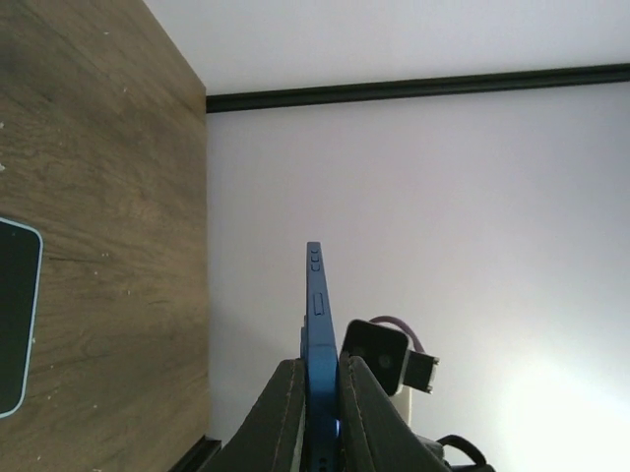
**Question:** For this photo, is the spot at pixel (x=53, y=293) or the spot at pixel (x=244, y=315) closer to the camera? Tell me briefly.
**Answer:** The spot at pixel (x=53, y=293), it seems.

**Question:** Which is farther from the spot the photo was taken from, the spot at pixel (x=181, y=394) or the spot at pixel (x=255, y=233)? Tell me briefly.
**Answer:** The spot at pixel (x=255, y=233).

**Question:** Is the spot at pixel (x=338, y=255) located more distant from the camera compared to the spot at pixel (x=46, y=211)? (Y/N)
**Answer:** Y

**Question:** What distance is the spot at pixel (x=120, y=345) from the camera at? Roughly is fine. Tell me briefly.
**Answer:** It's roughly 468 mm from the lens.

**Question:** Give me the direct distance from the spot at pixel (x=46, y=211) to the spot at pixel (x=255, y=233). Roughly is fine. Tell me briefly.
**Answer:** Close to 491 mm.

